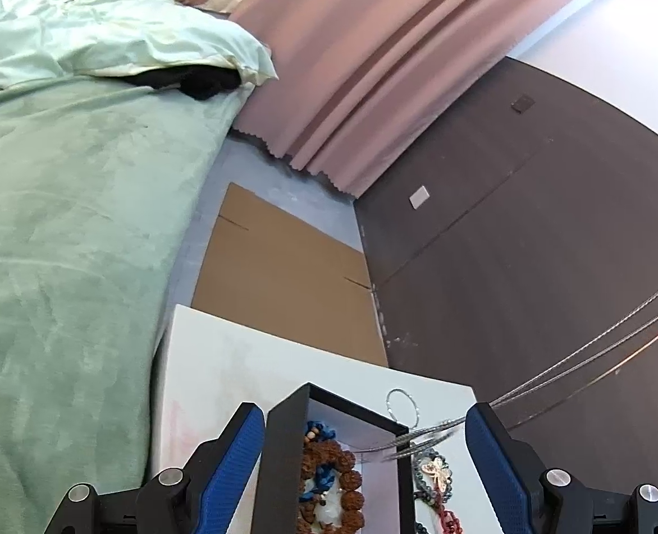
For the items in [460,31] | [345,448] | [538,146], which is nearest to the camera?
[345,448]

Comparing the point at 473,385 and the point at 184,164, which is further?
the point at 473,385

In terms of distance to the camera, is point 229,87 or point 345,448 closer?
point 345,448

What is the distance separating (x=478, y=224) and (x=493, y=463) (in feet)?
3.686

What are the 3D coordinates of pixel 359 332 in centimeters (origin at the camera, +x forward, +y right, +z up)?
(116.3, 10.2, -22.3)

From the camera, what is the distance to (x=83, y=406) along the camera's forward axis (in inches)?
6.56

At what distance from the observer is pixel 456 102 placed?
1.500m

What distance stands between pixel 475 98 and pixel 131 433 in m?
1.718

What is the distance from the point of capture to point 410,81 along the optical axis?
136.1cm

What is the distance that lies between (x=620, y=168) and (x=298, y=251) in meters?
1.109

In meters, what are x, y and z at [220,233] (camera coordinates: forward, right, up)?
(1.058, -0.343, 0.111)

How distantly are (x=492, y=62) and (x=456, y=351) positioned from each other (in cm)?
135.3

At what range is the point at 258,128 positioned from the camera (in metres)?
1.497

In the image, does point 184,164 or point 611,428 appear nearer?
point 184,164

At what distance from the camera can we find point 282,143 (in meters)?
1.536

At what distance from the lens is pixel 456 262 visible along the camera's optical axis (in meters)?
1.093

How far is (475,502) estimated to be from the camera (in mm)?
314

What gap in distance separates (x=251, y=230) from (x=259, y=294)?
27.8cm

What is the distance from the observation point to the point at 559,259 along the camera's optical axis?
77.8cm

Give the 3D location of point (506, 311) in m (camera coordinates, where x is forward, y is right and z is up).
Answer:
(0.856, 0.486, -0.113)

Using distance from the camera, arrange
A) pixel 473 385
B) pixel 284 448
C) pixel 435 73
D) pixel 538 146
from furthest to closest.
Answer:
pixel 435 73
pixel 538 146
pixel 473 385
pixel 284 448

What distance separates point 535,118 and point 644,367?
3.173 ft

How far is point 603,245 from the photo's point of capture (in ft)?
2.233
